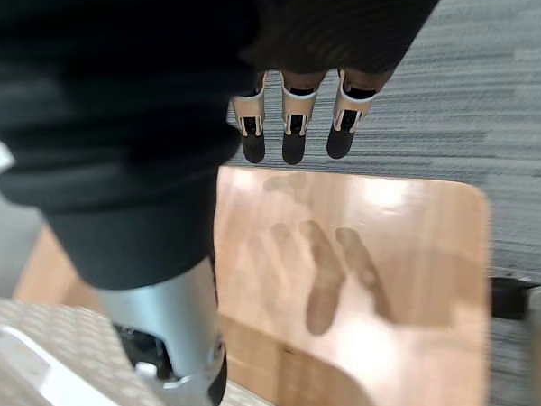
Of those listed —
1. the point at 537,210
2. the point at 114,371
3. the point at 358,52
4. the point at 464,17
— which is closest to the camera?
the point at 358,52

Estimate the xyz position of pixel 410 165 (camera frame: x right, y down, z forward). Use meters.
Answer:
(0.374, -0.099, 0.740)

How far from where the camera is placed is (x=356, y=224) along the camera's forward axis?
0.206m

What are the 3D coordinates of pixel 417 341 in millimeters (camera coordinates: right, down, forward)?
(93, 87, 170)

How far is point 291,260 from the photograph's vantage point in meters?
0.215

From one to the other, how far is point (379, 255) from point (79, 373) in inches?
7.20

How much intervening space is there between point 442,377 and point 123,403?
0.171 m

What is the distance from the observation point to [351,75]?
9.8 centimetres

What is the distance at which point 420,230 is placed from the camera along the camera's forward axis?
19.0 centimetres

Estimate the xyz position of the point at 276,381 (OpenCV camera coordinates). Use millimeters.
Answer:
(4, 128, 191)

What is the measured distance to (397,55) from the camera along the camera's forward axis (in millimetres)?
75

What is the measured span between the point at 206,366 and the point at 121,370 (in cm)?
8.5

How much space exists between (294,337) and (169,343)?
154mm

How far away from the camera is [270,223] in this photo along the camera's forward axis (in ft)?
0.757

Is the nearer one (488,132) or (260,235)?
(260,235)

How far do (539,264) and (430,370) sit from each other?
63.5cm

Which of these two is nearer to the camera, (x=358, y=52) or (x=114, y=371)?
(x=358, y=52)

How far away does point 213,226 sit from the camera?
0.066 m

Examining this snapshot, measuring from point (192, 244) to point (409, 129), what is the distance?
84.4 centimetres

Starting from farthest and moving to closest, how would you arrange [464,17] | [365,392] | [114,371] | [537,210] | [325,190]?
[464,17] > [537,210] > [325,190] > [365,392] > [114,371]

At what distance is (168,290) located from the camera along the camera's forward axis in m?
0.059

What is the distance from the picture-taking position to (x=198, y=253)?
0.062 meters

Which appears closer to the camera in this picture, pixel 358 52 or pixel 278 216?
pixel 358 52
